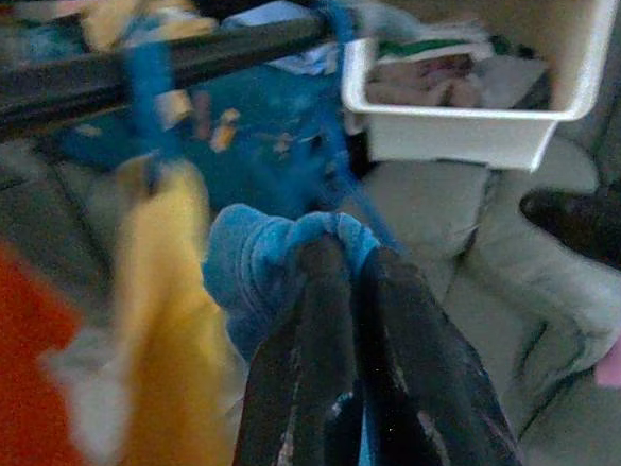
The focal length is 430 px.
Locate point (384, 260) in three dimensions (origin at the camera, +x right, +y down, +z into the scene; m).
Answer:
(0.014, 0.005, 0.082)

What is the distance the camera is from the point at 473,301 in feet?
2.16

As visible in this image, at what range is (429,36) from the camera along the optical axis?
81.9 centimetres

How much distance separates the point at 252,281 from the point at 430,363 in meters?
0.06

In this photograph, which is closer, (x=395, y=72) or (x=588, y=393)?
(x=588, y=393)

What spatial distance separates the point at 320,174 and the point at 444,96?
24.9 cm

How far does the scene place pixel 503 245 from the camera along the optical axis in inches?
23.73

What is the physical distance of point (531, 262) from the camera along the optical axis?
58.0 cm

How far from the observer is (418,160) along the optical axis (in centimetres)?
79.0

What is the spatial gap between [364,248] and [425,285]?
0.056ft

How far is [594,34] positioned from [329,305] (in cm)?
76.8

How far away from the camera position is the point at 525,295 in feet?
1.92

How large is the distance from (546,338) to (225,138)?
1.887 feet

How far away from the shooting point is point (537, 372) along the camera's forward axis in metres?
0.64

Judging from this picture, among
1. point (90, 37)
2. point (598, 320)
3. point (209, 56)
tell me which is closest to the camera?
point (209, 56)

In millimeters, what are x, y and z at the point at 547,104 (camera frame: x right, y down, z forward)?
(417, -226, 744)

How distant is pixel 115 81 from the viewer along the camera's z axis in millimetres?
142

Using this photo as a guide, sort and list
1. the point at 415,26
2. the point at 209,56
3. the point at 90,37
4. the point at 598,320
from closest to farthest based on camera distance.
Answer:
the point at 209,56
the point at 415,26
the point at 598,320
the point at 90,37

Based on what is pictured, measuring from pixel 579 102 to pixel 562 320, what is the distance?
33.4cm

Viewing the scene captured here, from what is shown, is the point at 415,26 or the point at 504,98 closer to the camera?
the point at 415,26

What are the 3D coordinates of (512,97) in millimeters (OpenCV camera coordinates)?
(349, -234, 732)

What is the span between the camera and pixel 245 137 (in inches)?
26.86

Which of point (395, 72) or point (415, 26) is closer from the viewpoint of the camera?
point (415, 26)
